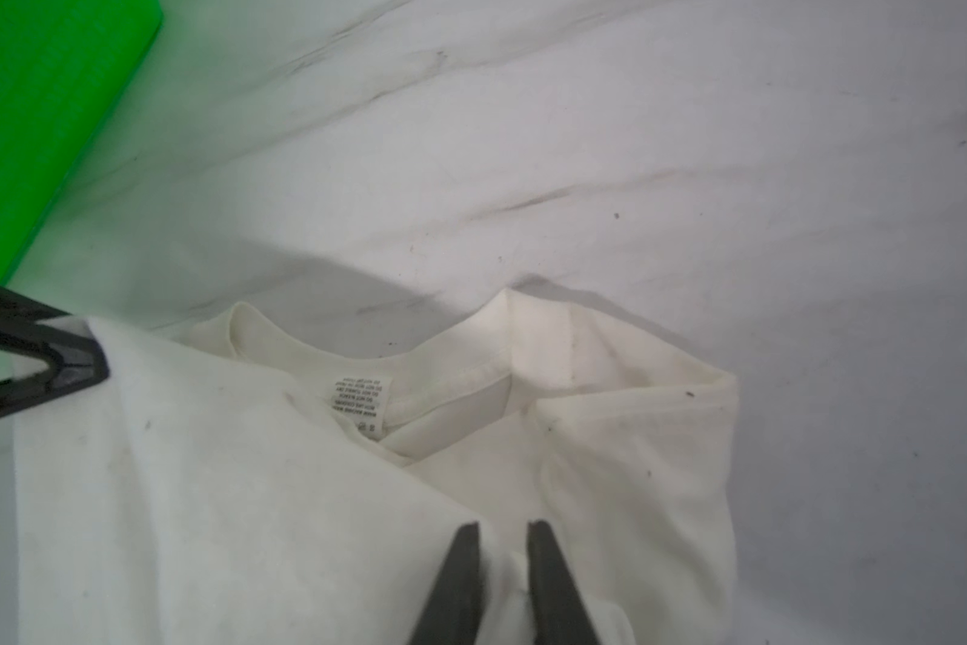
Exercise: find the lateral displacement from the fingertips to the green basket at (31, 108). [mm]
313 mm to the left.
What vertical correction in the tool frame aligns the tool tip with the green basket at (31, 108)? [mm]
78 mm up.
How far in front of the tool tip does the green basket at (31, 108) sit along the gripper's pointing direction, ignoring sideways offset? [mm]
Approximately 244 mm.
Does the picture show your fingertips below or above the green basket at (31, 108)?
Below.
